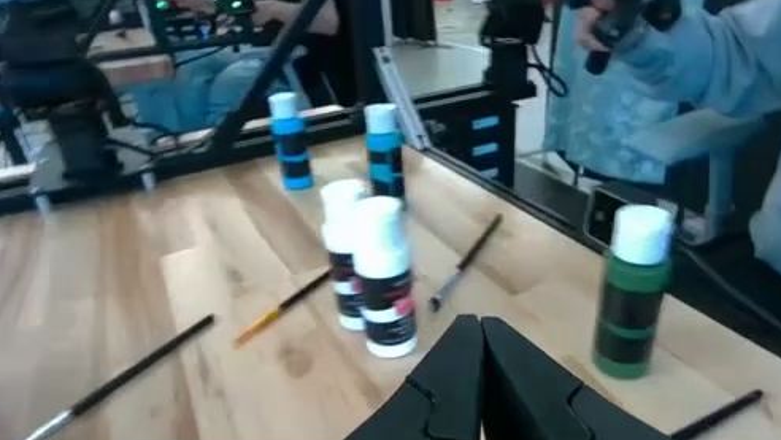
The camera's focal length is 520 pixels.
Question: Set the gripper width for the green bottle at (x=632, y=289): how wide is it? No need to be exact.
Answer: The green bottle at (x=632, y=289) has a width of 3 centimeters.

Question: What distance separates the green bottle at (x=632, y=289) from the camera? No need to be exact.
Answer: The green bottle at (x=632, y=289) appears at a camera distance of 27 centimeters.

